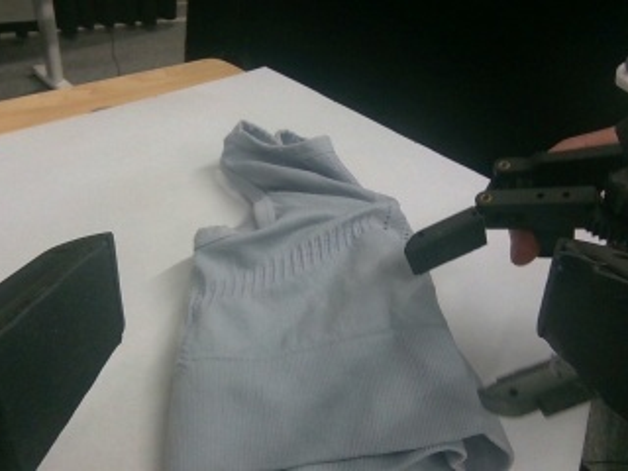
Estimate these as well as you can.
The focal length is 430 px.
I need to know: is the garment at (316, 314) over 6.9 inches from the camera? Yes.
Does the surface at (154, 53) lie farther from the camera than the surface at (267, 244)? Yes.
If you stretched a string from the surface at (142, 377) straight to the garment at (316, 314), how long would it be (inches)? 4.1
